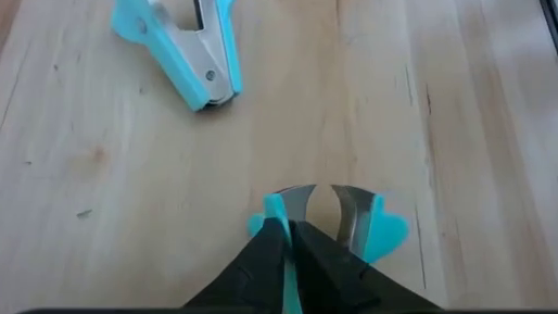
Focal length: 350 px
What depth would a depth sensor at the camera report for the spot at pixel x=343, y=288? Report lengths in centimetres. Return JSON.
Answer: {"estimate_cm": 6.5}
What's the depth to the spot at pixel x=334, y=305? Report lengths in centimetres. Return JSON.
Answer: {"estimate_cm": 6.7}
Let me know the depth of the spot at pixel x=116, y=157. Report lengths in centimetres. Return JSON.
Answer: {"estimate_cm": 11.4}
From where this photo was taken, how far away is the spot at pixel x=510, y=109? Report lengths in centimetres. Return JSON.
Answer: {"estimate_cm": 22.1}
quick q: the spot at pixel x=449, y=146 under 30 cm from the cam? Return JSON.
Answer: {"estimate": true}
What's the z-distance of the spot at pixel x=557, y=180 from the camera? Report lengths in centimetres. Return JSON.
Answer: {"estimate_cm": 21.1}
